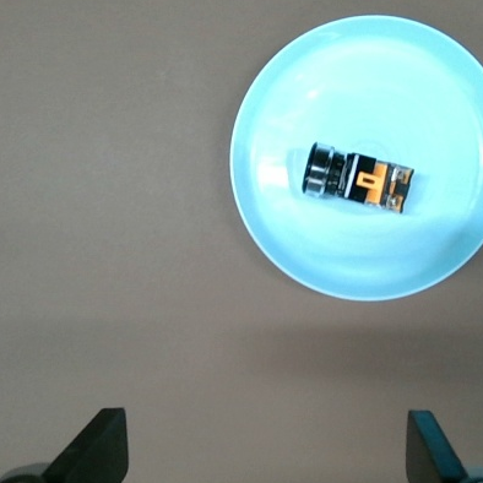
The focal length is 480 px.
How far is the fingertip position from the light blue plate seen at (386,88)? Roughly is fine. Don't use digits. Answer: Two hundred forty-six millimetres
